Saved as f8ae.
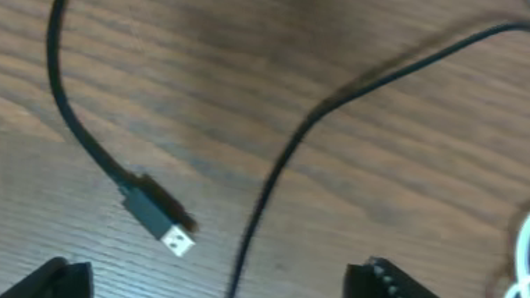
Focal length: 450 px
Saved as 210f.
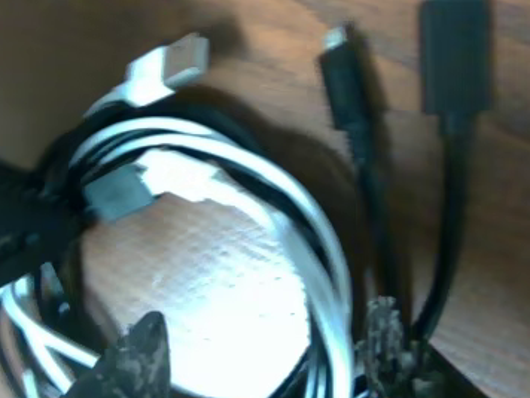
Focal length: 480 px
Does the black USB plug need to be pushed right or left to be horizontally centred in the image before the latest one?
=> right
